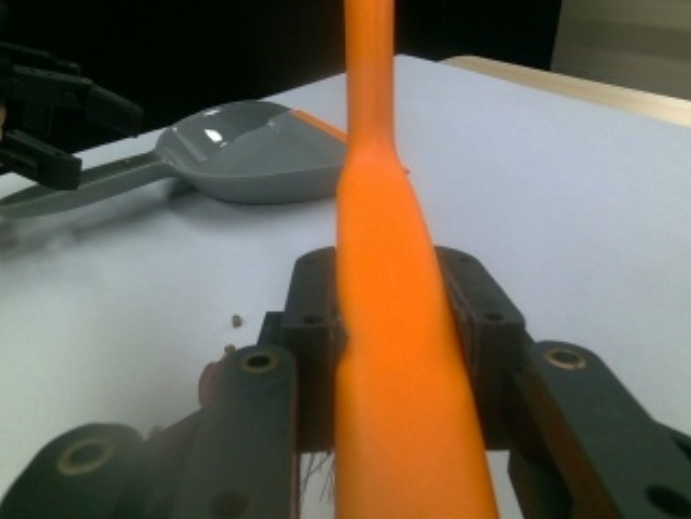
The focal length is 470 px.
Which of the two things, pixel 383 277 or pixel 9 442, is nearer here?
pixel 383 277

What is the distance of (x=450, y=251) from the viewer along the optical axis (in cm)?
10.8

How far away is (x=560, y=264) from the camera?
0.234m

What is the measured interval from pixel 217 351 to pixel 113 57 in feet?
2.383

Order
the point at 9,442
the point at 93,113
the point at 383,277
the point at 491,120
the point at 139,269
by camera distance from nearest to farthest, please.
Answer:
the point at 383,277 < the point at 9,442 < the point at 139,269 < the point at 93,113 < the point at 491,120

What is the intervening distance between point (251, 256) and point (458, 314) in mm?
207

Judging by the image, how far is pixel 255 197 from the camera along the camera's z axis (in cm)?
31.4

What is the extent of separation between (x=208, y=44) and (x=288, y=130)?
0.522m

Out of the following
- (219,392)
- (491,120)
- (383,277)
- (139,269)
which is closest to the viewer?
(219,392)

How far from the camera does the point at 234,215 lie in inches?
12.46

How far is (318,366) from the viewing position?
78mm

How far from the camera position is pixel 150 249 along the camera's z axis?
0.296 meters

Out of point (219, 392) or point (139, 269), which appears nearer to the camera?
point (219, 392)

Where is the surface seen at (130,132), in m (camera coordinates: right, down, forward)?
(-0.161, -0.095, 0.348)

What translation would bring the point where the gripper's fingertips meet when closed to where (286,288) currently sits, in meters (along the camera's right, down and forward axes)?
(-0.039, 0.009, 0.134)

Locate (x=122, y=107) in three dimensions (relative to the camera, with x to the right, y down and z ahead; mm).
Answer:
(-163, -111, 339)

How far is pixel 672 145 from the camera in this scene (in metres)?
0.312

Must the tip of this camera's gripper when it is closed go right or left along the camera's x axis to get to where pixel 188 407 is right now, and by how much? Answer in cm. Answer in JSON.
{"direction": "left", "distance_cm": 7.2}

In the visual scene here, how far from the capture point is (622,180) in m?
0.287

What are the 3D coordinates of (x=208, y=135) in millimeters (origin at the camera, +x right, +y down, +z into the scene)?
(-117, -106, 397)

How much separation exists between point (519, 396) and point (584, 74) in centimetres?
164.1

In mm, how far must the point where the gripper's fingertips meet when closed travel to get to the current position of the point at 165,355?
145

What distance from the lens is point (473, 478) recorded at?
0.208ft

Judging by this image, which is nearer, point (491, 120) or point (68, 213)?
point (68, 213)

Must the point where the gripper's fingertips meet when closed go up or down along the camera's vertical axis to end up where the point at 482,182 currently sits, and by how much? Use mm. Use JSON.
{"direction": "up", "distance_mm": 57}

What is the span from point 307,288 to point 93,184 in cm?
27.2

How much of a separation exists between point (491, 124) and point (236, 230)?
22.3 centimetres
